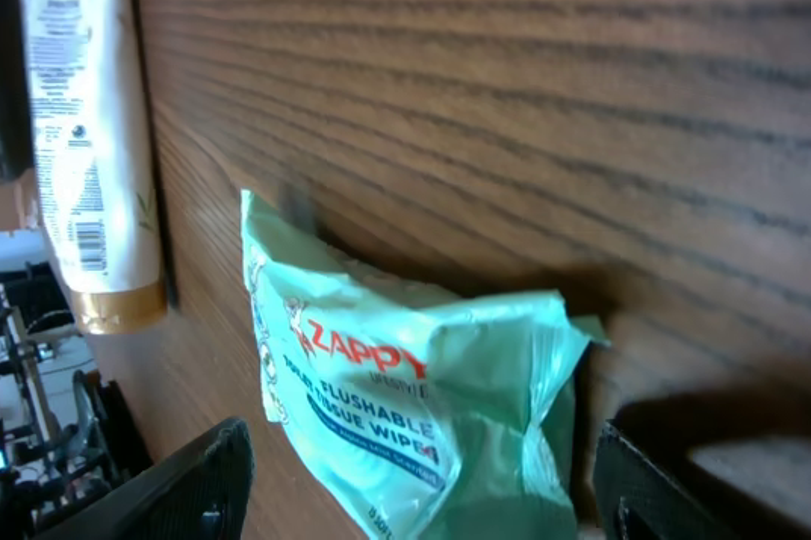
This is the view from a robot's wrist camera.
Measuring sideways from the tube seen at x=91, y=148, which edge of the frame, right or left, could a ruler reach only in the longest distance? right
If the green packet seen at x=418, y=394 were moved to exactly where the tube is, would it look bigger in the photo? no
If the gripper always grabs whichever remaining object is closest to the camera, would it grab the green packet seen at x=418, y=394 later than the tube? no
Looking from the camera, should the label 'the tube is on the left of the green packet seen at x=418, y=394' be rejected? no
